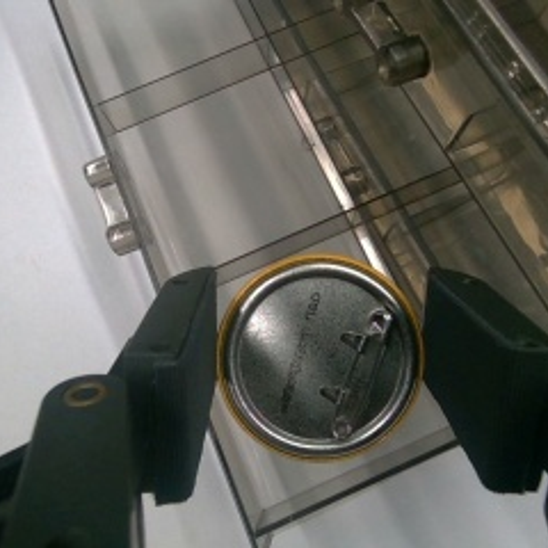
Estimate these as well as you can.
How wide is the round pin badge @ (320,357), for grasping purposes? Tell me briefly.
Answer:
The round pin badge @ (320,357) is roughly 1.4 inches across.
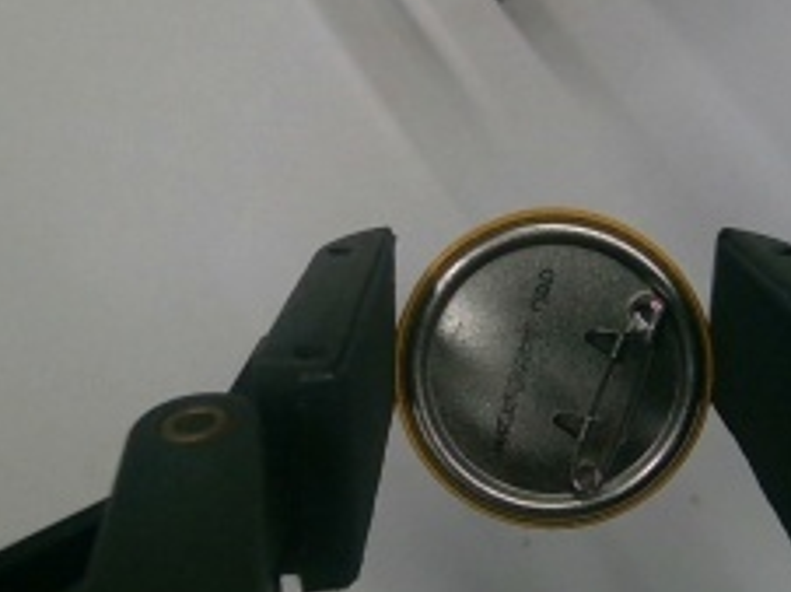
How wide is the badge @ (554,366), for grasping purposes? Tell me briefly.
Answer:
The badge @ (554,366) is roughly 1.4 inches across.
